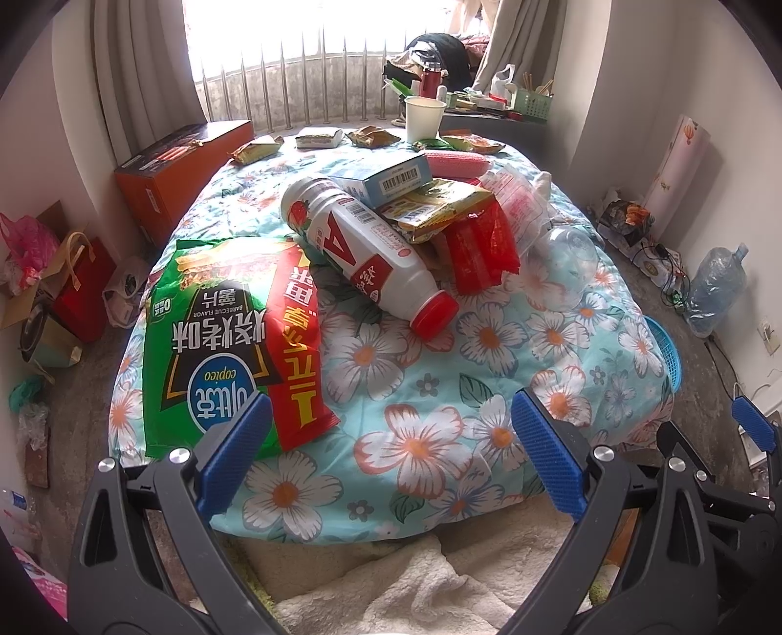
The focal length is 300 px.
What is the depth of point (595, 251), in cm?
33.5
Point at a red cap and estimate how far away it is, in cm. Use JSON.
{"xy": [441, 307], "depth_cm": 22.8}
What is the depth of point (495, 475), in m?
0.189
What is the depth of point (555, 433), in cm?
7.8
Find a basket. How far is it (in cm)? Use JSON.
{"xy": [533, 104], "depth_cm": 101.4}
